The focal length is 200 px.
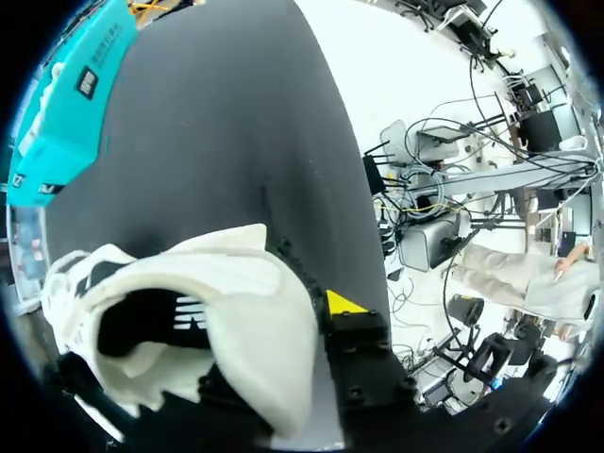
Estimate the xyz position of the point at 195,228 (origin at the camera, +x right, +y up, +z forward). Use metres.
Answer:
(-0.135, -0.008, 0.217)

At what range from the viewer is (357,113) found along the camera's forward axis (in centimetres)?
106.9

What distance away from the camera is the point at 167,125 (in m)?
0.203

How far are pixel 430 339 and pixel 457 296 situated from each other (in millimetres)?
430

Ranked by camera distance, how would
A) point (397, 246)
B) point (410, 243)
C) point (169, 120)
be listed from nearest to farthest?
point (169, 120) → point (410, 243) → point (397, 246)

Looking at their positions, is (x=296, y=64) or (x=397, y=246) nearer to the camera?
(x=296, y=64)

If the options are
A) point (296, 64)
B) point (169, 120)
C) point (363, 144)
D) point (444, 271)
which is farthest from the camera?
point (444, 271)

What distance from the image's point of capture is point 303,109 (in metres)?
0.242

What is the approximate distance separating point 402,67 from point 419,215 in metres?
1.370

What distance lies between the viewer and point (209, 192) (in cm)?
22.0

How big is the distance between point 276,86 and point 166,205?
0.220 m

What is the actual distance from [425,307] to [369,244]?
138.9 centimetres

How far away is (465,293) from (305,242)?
6.318ft

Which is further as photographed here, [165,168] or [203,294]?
[165,168]

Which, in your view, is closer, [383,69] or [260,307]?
[260,307]

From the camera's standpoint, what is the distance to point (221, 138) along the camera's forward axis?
22.1 centimetres

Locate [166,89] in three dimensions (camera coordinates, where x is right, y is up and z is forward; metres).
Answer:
(-0.216, 0.207, 0.197)

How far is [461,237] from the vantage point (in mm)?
750

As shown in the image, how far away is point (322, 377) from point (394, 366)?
29.1 cm

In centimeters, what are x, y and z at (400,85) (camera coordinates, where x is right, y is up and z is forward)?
(74.3, 107.8, 115.8)

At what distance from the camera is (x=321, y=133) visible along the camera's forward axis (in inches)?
9.74

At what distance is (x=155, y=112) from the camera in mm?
196

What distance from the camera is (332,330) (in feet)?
0.236
